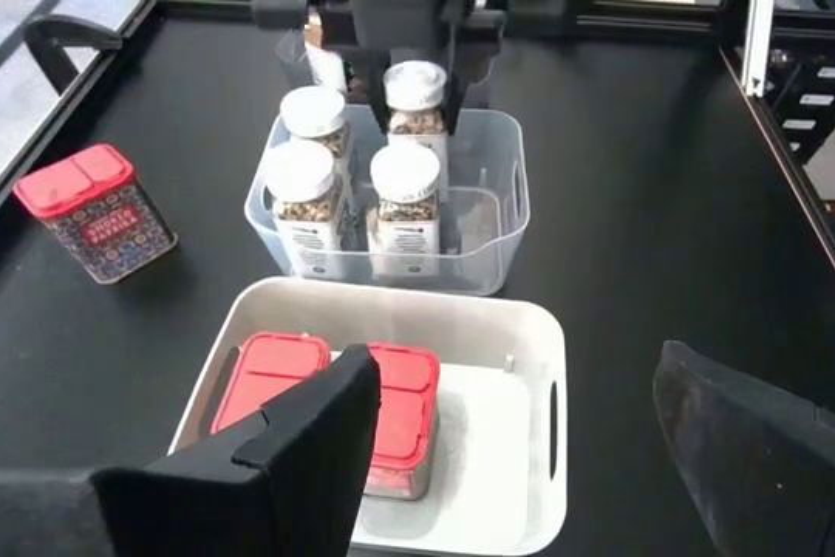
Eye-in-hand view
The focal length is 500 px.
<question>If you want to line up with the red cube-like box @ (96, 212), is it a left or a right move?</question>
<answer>The red cube-like box @ (96, 212)? left.</answer>
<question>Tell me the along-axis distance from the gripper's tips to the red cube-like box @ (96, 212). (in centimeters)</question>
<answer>The red cube-like box @ (96, 212) is 24.7 centimeters ahead.</answer>
